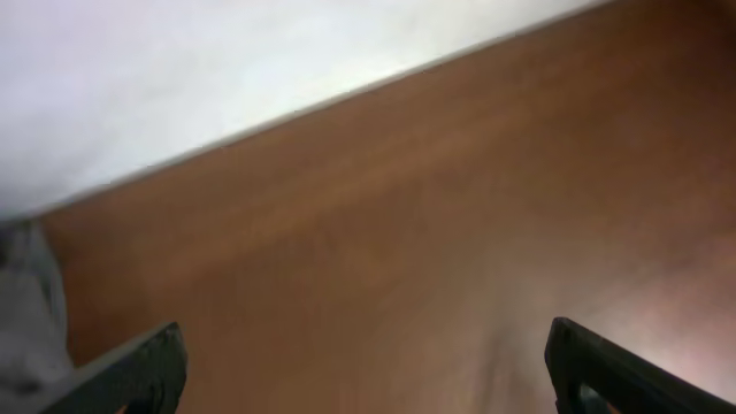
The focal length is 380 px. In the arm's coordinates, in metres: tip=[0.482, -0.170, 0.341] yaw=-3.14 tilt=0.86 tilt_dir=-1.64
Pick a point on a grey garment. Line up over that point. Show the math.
Grey garment: at (35, 357)
Going straight down, the gripper lands at: (341, 360)
Offset right in the picture: about -0.267 m
Offset up in the picture: about -0.004 m
Picture right, in the arm's axes = (cos(yaw), sin(yaw)) = (cos(-3.14), sin(-3.14)) = (-1.000, -0.002)
Picture up, in the arm's axes = (-sin(yaw), cos(yaw)) = (0.002, -1.000)
Move = offset right * picture right + offset up * picture up = -0.267 * (-1.000, -0.002) + (-0.004) * (0.002, -1.000) = (0.267, 0.005) m
Target = tip + move = (0.482, -0.170) + (0.267, 0.005) = (0.749, -0.165) m
Distance to move = sqrt(0.267^2 + 0.005^2) = 0.267 m
Lined up before moving (within 0.02 m)? 0.267 >= 0.02, so no
